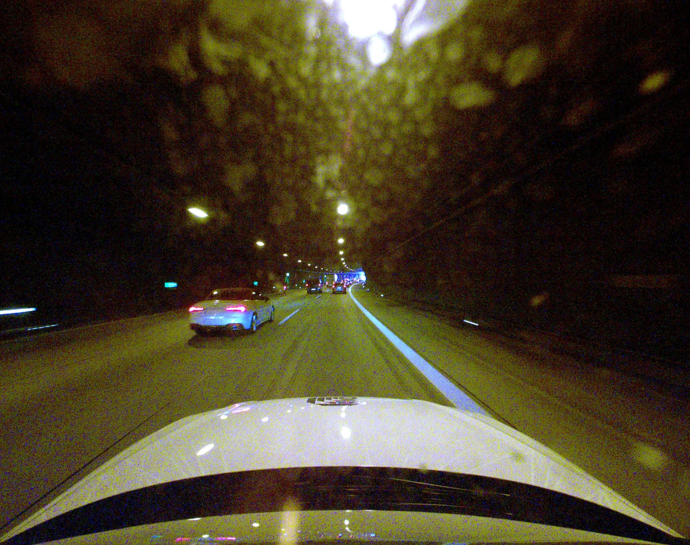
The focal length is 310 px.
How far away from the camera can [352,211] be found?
16.1m

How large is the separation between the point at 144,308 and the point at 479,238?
681 inches

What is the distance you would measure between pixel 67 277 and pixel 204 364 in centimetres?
1085

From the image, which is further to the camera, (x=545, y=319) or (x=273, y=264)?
(x=273, y=264)

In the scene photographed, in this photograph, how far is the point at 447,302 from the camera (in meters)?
14.7

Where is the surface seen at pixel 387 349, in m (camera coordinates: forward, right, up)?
(6.78, 0.92, -1.69)

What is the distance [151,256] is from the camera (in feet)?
58.0

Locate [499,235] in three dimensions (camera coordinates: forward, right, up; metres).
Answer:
(9.95, 4.82, 1.15)

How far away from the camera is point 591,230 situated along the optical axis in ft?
21.4

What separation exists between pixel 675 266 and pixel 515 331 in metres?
3.69

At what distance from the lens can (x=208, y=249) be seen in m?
25.3

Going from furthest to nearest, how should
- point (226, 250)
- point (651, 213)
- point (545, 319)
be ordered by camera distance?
point (226, 250) > point (545, 319) > point (651, 213)

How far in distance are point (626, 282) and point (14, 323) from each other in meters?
16.7

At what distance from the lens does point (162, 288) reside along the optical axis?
1863 centimetres

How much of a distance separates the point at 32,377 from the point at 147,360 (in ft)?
5.53

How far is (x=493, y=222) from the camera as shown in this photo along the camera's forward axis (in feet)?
33.8

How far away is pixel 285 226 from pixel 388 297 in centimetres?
1183

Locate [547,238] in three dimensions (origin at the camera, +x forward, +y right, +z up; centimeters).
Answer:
(779, 491, 81)

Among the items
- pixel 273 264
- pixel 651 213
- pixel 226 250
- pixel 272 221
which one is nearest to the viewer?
pixel 651 213

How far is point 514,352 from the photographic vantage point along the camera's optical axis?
646cm

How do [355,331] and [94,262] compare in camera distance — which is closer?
[355,331]

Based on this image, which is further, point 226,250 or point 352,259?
point 352,259

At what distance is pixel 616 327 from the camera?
19.8ft
